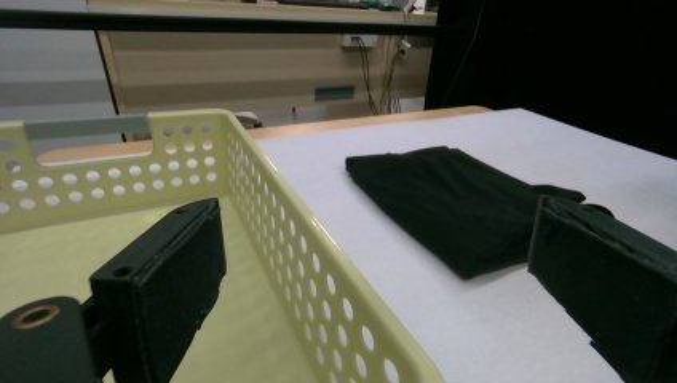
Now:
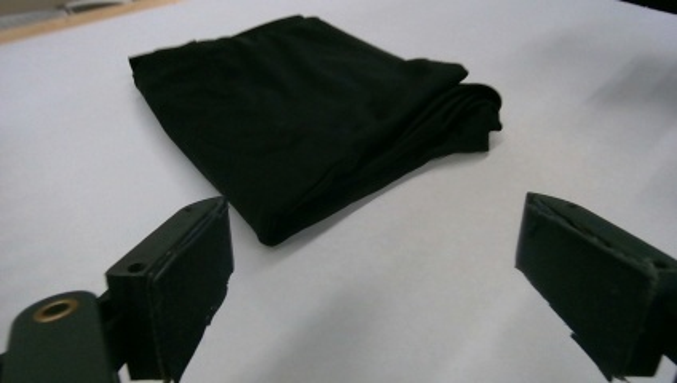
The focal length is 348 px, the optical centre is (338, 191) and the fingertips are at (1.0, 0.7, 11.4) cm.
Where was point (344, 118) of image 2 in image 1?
[503, 212]
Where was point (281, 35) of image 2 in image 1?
[446, 158]
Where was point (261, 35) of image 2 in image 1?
[431, 156]
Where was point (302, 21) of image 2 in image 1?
[450, 151]
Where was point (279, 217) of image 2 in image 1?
[476, 261]
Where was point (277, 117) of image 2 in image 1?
[456, 206]
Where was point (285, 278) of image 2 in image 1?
[478, 300]
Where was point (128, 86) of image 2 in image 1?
[341, 174]
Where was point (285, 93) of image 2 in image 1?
[456, 193]
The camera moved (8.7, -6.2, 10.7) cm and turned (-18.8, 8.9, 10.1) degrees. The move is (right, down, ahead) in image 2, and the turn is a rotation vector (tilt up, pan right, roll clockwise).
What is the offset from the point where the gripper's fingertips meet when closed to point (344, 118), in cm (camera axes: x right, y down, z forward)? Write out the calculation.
Same point in image 1: (503, 212)
Lens distortion: small
Without the rotation = (503, 212) rotated by (18.8, -8.9, -10.1) degrees = (438, 73)
Parallax in x = 438 - 344 = 94 px
Pixels from centre = 438 - 338 = 100 px
Depth = (focal length · move right - pixels from centre · move ahead) / parallax = (348 · 8.7 - 100 · 10.7) / 94 = (3027.6 - 1070) / 94 = 1957.6 / 94 = 20.8 cm
Right of the camera = (x - centre x) · depth / focal length = (344 - 338) · 20.8 / 348 = 0.4 cm
Down from the camera = (y - centre y) · depth / focal length = (118 - 191) · 20.8 / 348 = -4.4 cm
From the fingertips = (right, down, depth) - fingertips = (0.4, -4.4, 20.8) - (1.0, 0.7, 11.4) = (-0.6, -5.1, 9.4) cm
Would closing now pinch that exact spot? no
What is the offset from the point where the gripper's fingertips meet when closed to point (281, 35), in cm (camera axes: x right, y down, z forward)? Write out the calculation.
Same point in image 1: (446, 158)
Lens distortion: small
Without the rotation = (446, 158) rotated by (18.8, -8.9, -10.1) degrees = (378, 23)
Parallax in x = 378 - 281 = 97 px
Pixels from centre = 378 - 338 = 40 px
Depth = (focal length · move right - pixels from centre · move ahead) / parallax = (348 · 8.7 - 40 · 10.7) / 97 = (3027.6 - 428) / 97 = 2599.6 / 97 = 26.8 cm
Right of the camera = (x - centre x) · depth / focal length = (281 - 338) · 26.8 / 348 = -4.4 cm
Down from the camera = (y - centre y) · depth / focal length = (35 - 191) · 26.8 / 348 = -12.0 cm
From the fingertips = (right, down, depth) - fingertips = (-4.4, -12.0, 26.8) - (1.0, 0.7, 11.4) = (-5.4, -12.7, 15.4) cm
Would closing now pinch that exact spot? no
